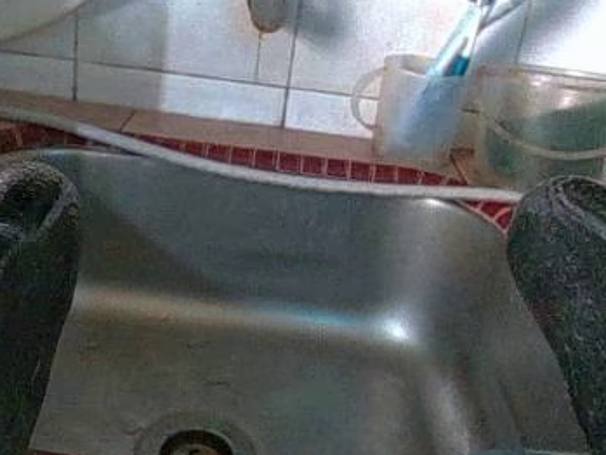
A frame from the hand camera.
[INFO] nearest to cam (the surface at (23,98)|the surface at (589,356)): the surface at (589,356)
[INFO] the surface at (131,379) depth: 21 inches
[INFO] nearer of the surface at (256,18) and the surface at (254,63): the surface at (256,18)
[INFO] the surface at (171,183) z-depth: 21 inches
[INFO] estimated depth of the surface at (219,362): 22 inches
